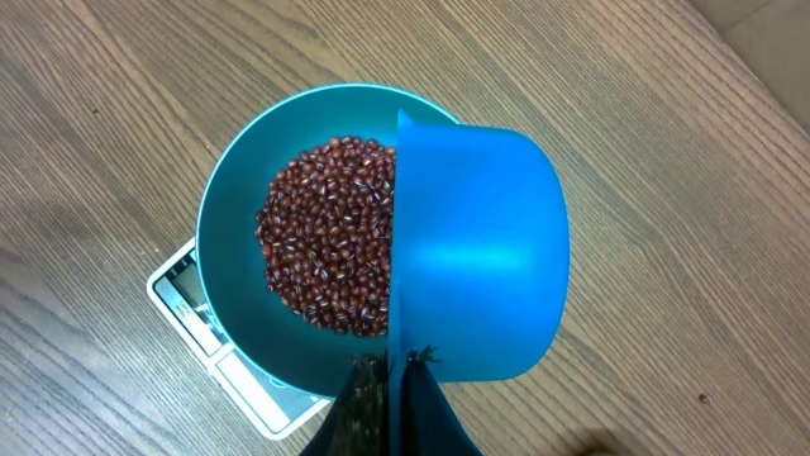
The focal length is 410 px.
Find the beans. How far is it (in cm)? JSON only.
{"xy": [328, 234], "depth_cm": 25.6}
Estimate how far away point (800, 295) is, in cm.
32.7
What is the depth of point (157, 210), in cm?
31.2
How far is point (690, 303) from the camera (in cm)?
32.3
